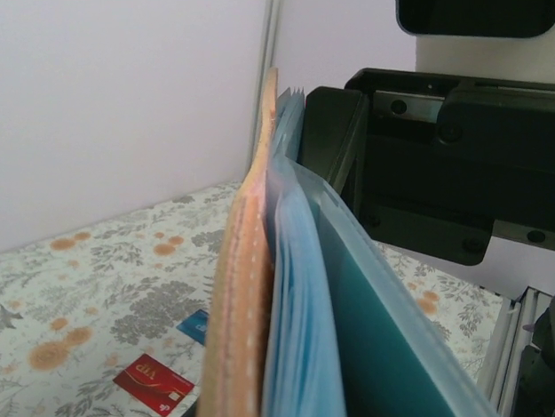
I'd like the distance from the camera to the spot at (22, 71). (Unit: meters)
~0.568 m
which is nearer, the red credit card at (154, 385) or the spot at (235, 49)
the red credit card at (154, 385)
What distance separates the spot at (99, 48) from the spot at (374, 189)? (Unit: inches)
~25.8 in
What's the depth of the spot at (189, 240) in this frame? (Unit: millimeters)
~763 mm
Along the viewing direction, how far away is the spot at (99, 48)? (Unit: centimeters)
~64.9 cm
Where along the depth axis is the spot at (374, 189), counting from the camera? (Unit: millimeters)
~162 mm
